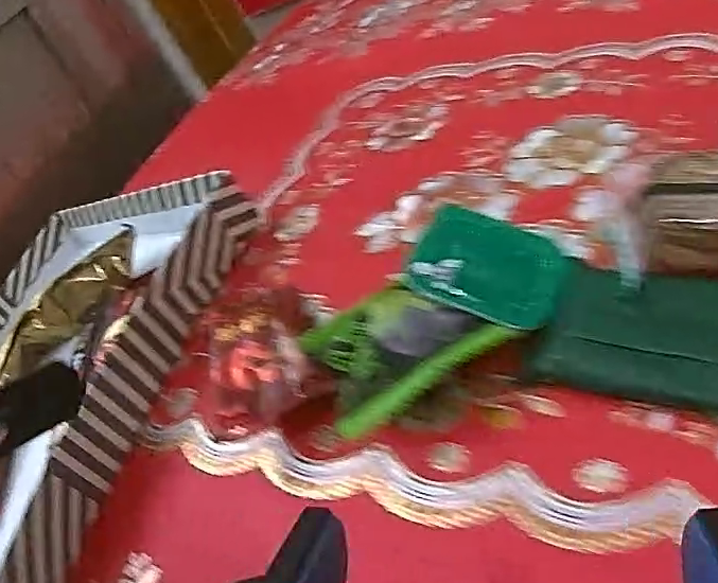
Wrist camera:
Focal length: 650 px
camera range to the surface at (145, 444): 29.1 cm
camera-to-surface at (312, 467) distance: 23.1 cm
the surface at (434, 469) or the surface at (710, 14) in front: the surface at (434, 469)
